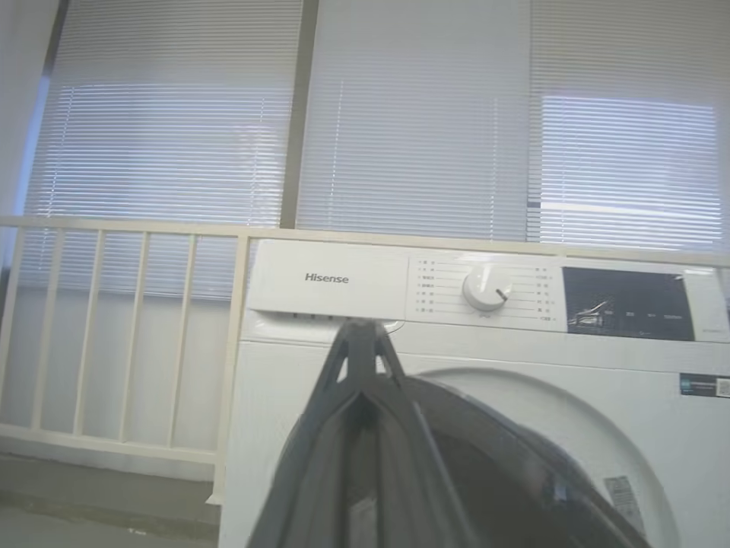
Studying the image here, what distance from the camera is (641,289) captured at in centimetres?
41.6

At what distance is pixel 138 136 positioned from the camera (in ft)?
4.35

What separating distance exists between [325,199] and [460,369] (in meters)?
0.95

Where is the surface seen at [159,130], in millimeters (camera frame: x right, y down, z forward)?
(-736, -514, 1323)

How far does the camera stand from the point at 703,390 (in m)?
0.39

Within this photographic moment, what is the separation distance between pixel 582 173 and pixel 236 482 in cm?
131.0

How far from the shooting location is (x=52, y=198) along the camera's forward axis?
1.31 metres

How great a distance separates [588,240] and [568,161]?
273 millimetres

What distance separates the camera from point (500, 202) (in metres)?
1.23

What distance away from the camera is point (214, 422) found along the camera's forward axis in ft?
3.72

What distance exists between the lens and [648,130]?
1.23 meters

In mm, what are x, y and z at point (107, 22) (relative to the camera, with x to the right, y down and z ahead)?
(-993, -969, 1378)

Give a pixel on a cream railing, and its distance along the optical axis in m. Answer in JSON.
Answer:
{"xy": [112, 227], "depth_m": 1.161}

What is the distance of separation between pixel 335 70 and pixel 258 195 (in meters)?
0.53

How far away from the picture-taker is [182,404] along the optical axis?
3.758 ft
